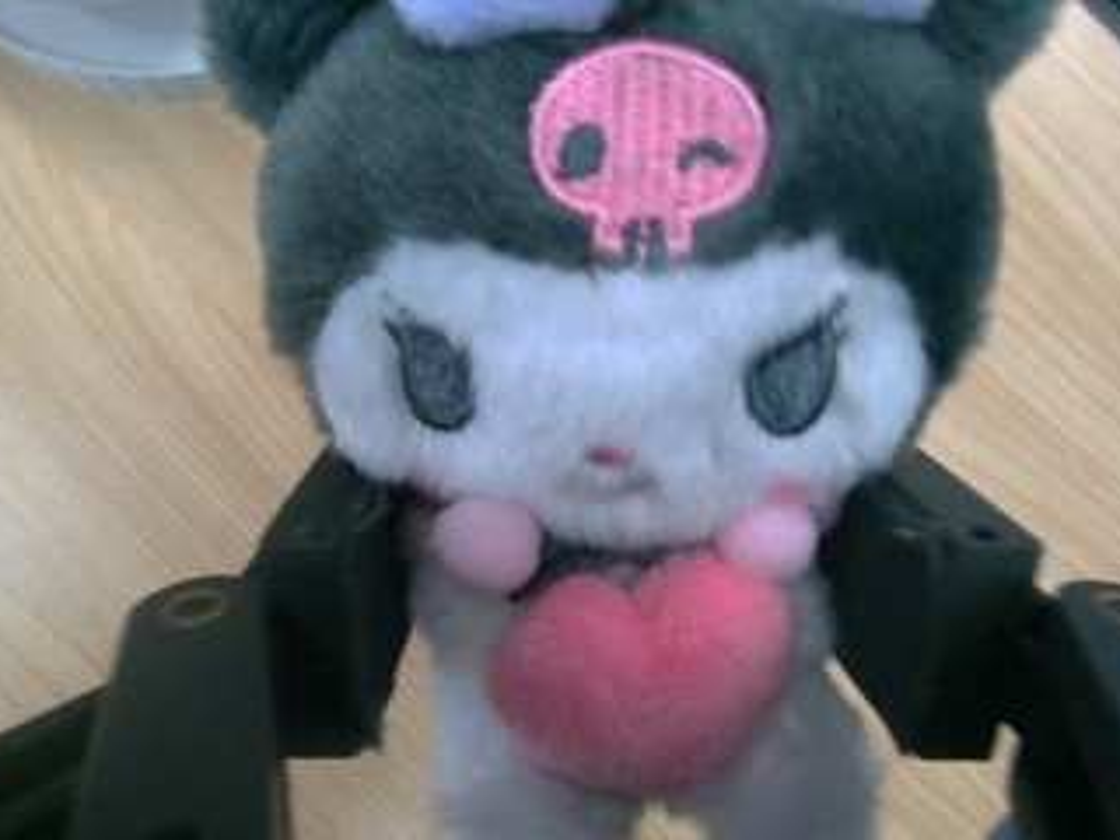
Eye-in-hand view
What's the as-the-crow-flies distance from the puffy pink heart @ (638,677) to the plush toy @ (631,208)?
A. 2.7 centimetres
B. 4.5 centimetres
B. 4.5 centimetres
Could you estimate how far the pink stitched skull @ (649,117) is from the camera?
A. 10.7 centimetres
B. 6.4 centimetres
B. 6.4 centimetres
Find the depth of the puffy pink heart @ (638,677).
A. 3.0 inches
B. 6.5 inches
A. 3.0 inches
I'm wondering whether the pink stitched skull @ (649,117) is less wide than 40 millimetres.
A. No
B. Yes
B. Yes
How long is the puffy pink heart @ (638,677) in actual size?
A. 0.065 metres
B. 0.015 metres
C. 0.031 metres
C. 0.031 metres
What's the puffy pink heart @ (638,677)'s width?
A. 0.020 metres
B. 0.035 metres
A. 0.020 metres
